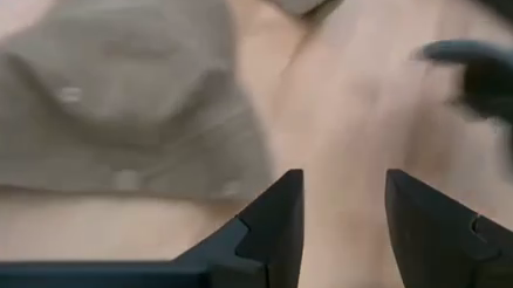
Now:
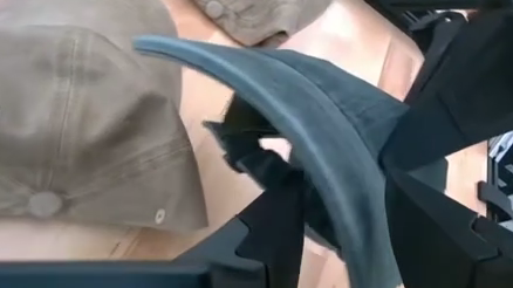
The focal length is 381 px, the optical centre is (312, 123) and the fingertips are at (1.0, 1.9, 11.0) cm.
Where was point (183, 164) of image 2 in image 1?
[249, 136]
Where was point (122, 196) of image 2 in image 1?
[193, 170]
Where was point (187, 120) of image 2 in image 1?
[249, 90]
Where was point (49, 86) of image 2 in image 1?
[120, 67]
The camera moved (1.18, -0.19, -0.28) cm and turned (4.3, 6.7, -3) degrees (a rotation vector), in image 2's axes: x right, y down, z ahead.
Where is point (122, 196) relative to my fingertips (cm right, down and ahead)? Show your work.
Same point in image 1: (193, 170)
Lens distortion: small, but there's too little parallax to triangulate reliably
Estimated depth ≈ 23.9 cm
Right of the camera = (x - centre x) × depth / focal length = (122 - 312) × 23.9 / 381 = -11.9 cm
Down from the camera = (y - centre y) × depth / focal length = (196 - 123) × 23.9 / 381 = 4.6 cm
From the fingertips = (right, down, depth) - fingertips = (-11.9, 4.6, 23.9) - (1.0, 1.9, 11.0) = (-12.9, 2.7, 12.9) cm
Between the fingers? no
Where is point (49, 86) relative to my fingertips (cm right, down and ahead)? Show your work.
Same point in image 1: (120, 67)
Lens distortion: small, but there's too little parallax to triangulate reliably
Estimated depth ≈ 21.0 cm
Right of the camera ≈ -14.7 cm
Down from the camera ≈ -2.1 cm
From the fingertips = (right, down, depth) - fingertips = (-14.7, -2.1, 21.0) - (1.0, 1.9, 11.0) = (-15.7, -4.0, 10.0) cm
Between the fingers? no
